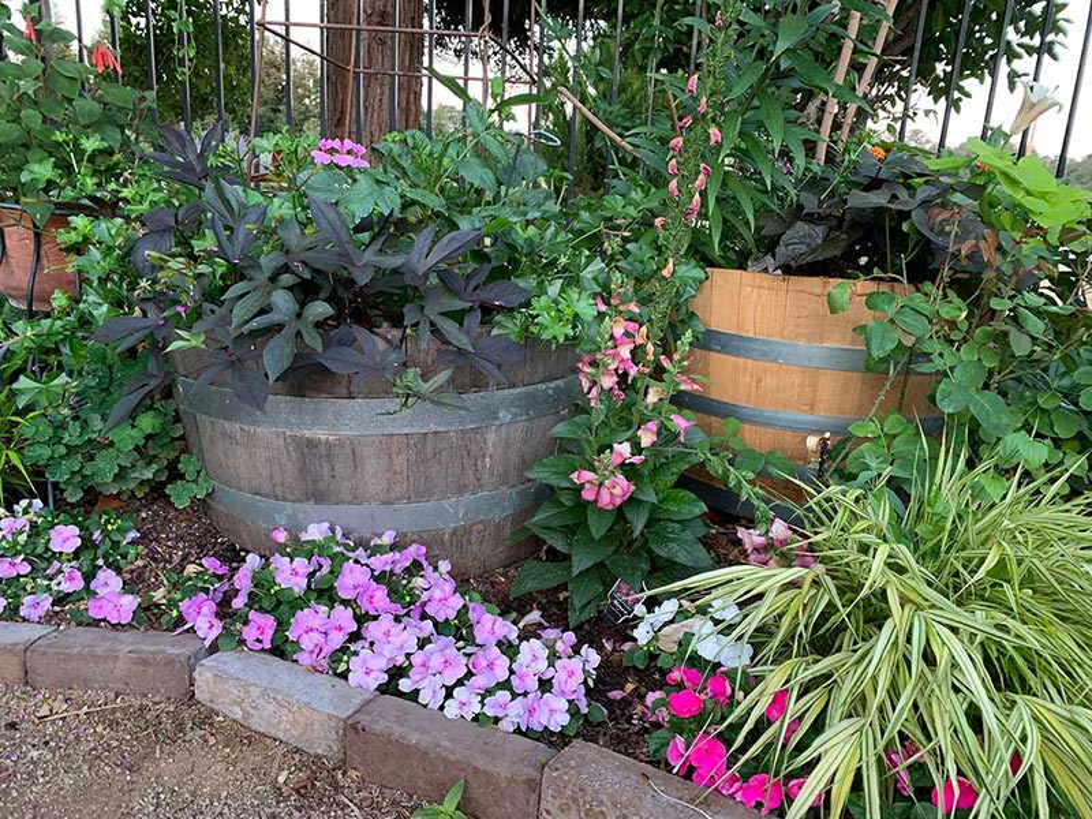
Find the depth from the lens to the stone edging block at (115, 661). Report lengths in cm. In this image, the depth of the stone edging block at (115, 661) is roughly 166.3 centimetres.
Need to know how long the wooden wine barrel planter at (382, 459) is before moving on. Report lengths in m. Physically, the wooden wine barrel planter at (382, 459) is about 0.572 metres in length.
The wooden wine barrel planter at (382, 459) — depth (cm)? The camera sees the wooden wine barrel planter at (382, 459) at a depth of 173.2 centimetres.
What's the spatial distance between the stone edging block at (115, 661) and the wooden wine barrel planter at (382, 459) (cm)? Between the stone edging block at (115, 661) and the wooden wine barrel planter at (382, 459), the distance is 49.1 centimetres.
